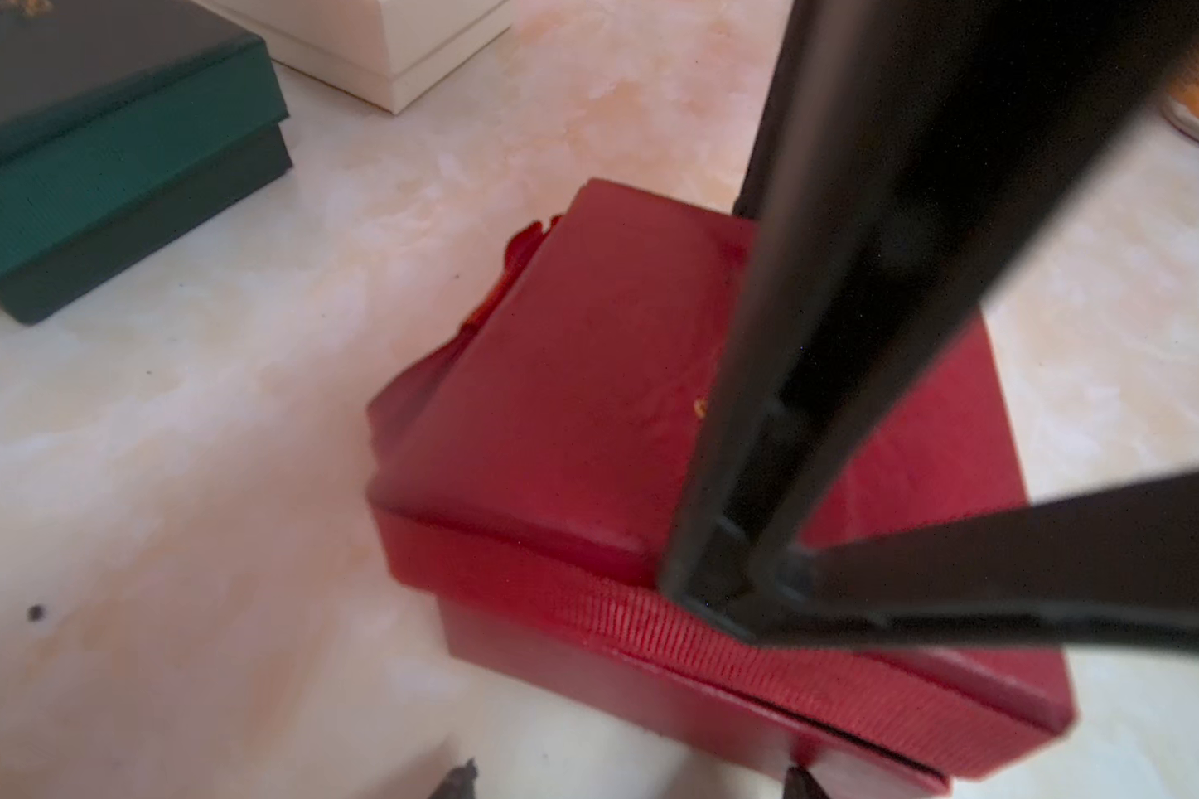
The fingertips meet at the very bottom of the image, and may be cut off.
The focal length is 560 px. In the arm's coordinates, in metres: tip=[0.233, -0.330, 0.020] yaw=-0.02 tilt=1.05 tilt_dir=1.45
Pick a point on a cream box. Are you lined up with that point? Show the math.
Cream box: at (381, 32)
Where the gripper would land if it went straight down: (623, 793)
Offset right in the picture ≈ -0.079 m
Offset up in the picture ≈ 0.189 m
Picture right, in the arm's axes = (cos(yaw), sin(yaw)) = (cos(-0.02), sin(-0.02)) = (1.000, -0.020)
Picture up, in the arm's axes = (-sin(yaw), cos(yaw)) = (0.020, 1.000)
Move = offset right * picture right + offset up * picture up = -0.079 * (1.000, -0.020) + 0.189 * (0.020, 1.000) = (-0.075, 0.191) m
New position = tip + move = (0.233, -0.330) + (-0.075, 0.191) = (0.158, -0.139) m
Distance to move = sqrt((-0.075)^2 + 0.191^2) = 0.205 m
Lined up (within 0.02 m)? 0.205 >= 0.02, so no
